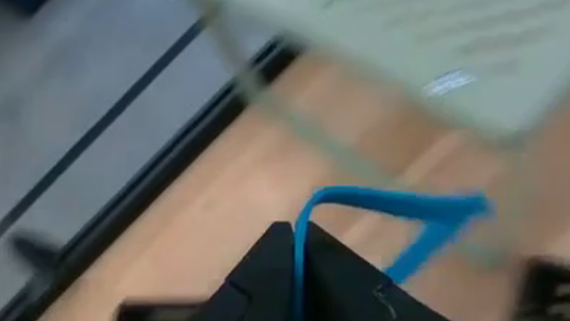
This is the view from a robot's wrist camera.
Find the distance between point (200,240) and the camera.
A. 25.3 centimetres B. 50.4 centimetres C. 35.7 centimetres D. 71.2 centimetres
C
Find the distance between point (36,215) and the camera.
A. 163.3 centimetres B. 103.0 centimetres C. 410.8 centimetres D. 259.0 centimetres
A
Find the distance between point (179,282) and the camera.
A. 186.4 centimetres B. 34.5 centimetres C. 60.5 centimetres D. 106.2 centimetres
B
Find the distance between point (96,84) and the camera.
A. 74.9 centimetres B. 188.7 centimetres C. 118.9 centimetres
B
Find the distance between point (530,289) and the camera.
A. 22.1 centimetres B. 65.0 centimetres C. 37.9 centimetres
A
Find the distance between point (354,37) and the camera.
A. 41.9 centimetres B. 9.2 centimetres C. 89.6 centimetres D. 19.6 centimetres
D
